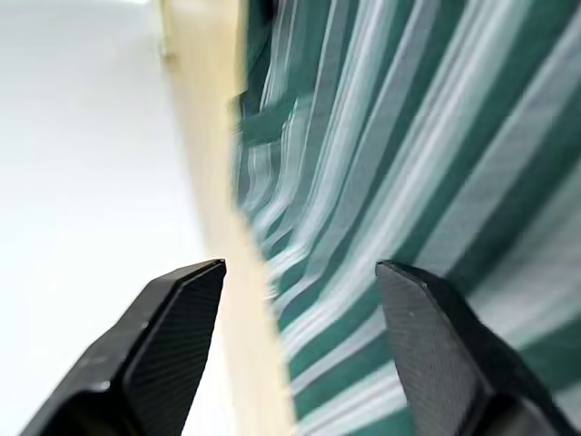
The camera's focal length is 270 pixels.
measured depth of the spot at x=528, y=322 = 7.3 centimeters
farther one between the spot at x=460, y=179 and the spot at x=295, y=119 = the spot at x=295, y=119
the spot at x=409, y=251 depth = 10.7 centimeters
range the spot at x=460, y=179 to the spot at x=409, y=251 = 3.2 centimeters
